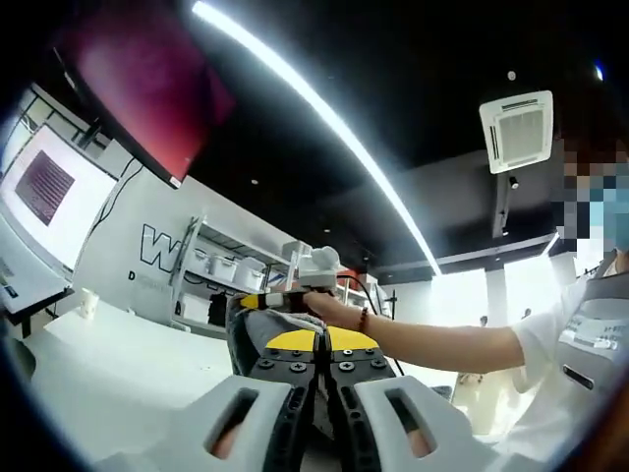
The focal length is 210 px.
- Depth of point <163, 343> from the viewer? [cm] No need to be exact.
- 49 cm
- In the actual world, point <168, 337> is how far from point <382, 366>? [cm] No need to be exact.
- 88 cm
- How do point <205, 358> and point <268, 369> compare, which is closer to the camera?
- Point <268, 369>
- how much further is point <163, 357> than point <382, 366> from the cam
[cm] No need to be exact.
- 30 cm
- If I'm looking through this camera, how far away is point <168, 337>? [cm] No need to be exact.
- 59 cm
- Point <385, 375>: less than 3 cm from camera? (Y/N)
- N
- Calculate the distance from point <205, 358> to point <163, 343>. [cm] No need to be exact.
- 17 cm
